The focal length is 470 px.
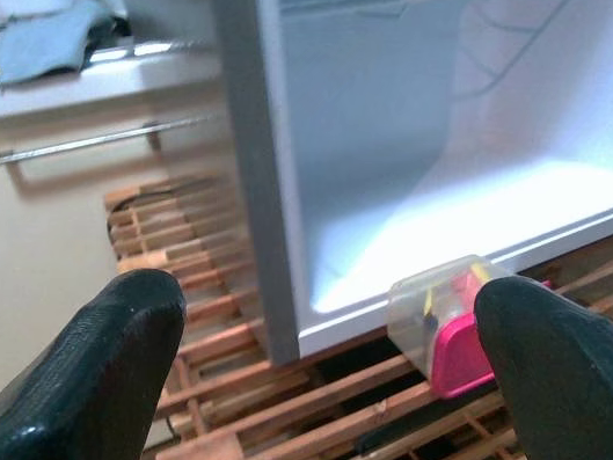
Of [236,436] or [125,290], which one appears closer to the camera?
[125,290]

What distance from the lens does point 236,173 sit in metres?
0.258

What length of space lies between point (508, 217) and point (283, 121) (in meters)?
0.275

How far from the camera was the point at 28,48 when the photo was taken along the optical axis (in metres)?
0.572

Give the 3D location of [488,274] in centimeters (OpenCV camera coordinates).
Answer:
(13.6, 3.4, 35.2)

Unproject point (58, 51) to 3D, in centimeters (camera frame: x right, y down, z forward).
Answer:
(-30.1, -21.7, 56.6)

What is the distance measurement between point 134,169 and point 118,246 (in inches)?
6.71

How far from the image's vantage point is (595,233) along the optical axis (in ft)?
1.427

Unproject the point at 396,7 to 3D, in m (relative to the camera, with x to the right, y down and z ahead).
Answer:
(0.087, -0.213, 0.459)

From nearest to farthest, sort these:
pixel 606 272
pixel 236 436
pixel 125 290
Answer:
pixel 125 290, pixel 236 436, pixel 606 272

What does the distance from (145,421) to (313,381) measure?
0.937ft

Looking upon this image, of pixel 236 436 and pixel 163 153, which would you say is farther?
pixel 163 153

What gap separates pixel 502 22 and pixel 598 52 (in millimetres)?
107

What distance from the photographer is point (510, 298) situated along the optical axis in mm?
92

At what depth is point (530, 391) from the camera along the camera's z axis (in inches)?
3.24

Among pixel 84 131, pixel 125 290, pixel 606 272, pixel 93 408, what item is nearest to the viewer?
pixel 93 408

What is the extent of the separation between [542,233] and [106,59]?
0.542 meters

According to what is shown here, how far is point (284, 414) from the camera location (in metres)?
0.306

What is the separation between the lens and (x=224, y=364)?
1.209ft

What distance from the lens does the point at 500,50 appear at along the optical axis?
1.743 feet

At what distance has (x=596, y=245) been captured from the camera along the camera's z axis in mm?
457

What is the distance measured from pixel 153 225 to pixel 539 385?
1.783 ft

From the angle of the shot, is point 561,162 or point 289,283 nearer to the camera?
point 289,283
